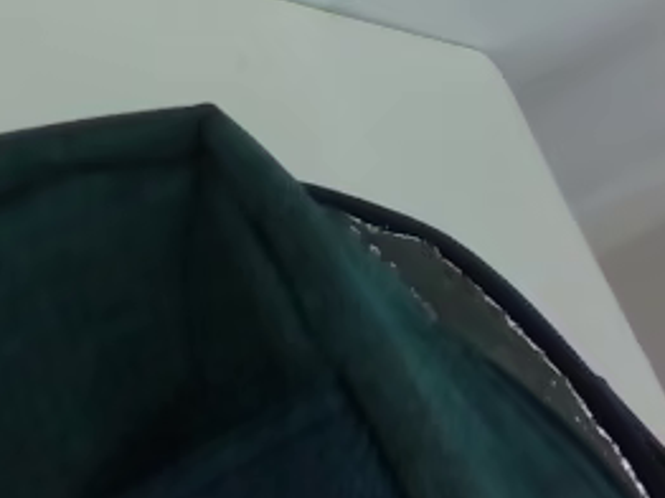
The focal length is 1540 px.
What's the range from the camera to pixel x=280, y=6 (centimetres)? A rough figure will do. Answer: Around 74 centimetres.
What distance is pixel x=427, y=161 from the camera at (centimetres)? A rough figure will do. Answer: Around 80 centimetres.
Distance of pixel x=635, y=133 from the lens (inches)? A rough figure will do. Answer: Around 50 inches.
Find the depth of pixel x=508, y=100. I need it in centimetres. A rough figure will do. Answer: Around 94 centimetres.
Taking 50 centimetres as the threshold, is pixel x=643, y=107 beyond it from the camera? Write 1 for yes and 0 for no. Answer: 1
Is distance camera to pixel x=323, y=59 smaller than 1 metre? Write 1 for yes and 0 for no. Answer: 1
